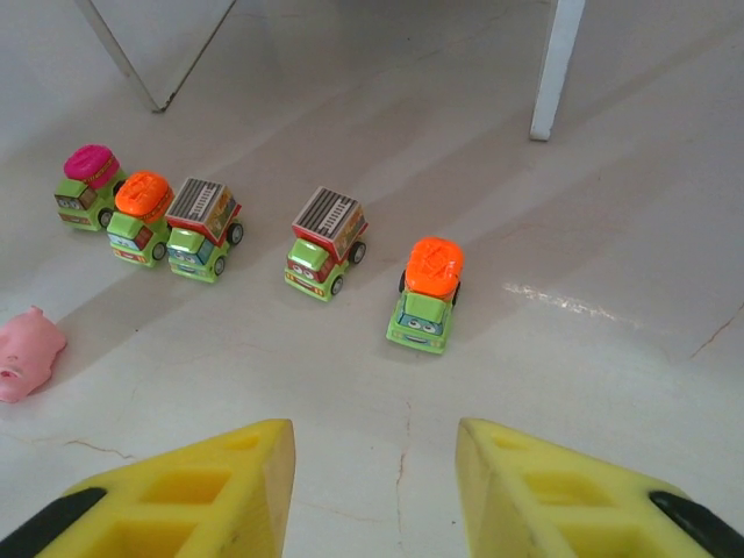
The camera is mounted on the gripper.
[request] If the camera image were flipped horizontally, on which side of the orange-topped toy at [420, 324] would the rounded pink plastic pig appear, left or right?
[reply] Right.
[request] Reading the picture like a line of English text, which of the orange-topped toy or the rounded pink plastic pig would you reach last?
[reply] The orange-topped toy.
